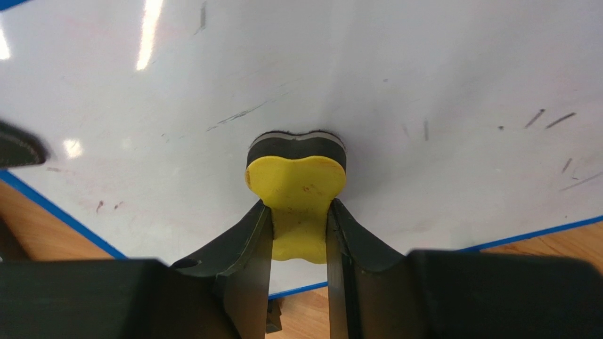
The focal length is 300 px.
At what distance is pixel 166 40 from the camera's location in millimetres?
107

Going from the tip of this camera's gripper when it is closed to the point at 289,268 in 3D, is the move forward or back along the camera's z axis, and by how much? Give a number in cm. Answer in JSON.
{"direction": "forward", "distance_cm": 4.4}

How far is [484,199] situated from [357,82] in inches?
3.69

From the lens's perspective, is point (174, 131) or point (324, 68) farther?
point (174, 131)

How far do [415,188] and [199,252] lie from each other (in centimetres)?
10.9

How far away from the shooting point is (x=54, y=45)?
107 mm

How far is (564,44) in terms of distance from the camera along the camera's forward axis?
0.105 meters

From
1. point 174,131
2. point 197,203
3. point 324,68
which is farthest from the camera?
point 197,203

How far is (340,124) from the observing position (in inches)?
4.98

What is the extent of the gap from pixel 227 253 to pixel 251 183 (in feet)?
0.130

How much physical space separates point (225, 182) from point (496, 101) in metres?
0.123

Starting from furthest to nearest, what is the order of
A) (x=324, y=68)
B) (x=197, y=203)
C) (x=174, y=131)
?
(x=197, y=203) → (x=174, y=131) → (x=324, y=68)

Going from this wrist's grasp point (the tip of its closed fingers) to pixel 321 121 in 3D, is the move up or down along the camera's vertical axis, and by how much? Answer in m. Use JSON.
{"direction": "up", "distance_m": 0.036}

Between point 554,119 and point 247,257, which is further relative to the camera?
point 554,119

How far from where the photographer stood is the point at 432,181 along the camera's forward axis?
147mm

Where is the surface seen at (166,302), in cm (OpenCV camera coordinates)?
(-1.7, 1.7, 3.9)

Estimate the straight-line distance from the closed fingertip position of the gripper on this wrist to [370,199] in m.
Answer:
0.038

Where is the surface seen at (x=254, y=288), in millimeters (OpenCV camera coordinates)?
(-12, 33, 84)

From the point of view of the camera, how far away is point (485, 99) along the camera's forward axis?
0.396ft

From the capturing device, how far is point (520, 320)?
2.9 cm

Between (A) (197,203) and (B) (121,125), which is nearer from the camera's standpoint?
(B) (121,125)

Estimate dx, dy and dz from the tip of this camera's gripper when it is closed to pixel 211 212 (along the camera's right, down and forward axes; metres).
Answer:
(-0.045, 0.006, 0.010)

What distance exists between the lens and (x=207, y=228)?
167 millimetres

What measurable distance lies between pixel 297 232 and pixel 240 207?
0.041 meters

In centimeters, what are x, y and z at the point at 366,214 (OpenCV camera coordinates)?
(3.6, 2.4, 16.1)

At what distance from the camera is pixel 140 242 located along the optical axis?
0.568 feet

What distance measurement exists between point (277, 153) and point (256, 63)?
0.112 ft
